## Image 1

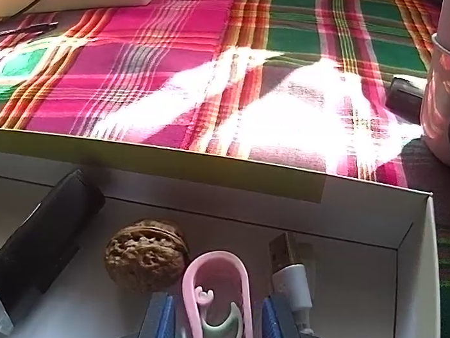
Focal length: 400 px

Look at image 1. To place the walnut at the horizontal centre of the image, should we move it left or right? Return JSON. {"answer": "right"}
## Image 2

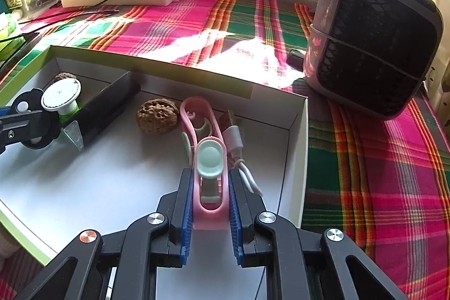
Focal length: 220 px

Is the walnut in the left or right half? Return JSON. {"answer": "left"}
